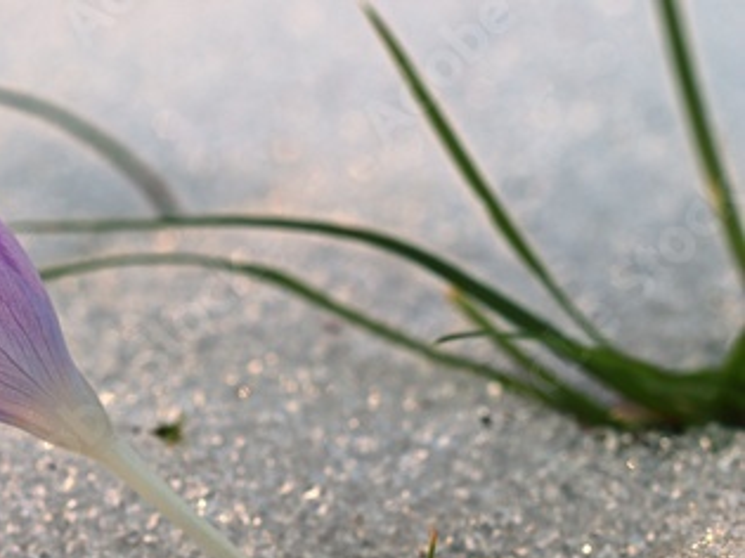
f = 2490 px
1. Estimate the true distance between the green grass blade at (x=346, y=232) and the green flower stem at (x=223, y=549).
A) 6.3 centimeters
B) 10.0 centimeters
C) 15.9 centimeters
A)
2. distance camera the green flower stem
A) 30.1 centimeters
B) 66.1 centimeters
C) 318.6 centimeters
D) 145.2 centimeters
A)
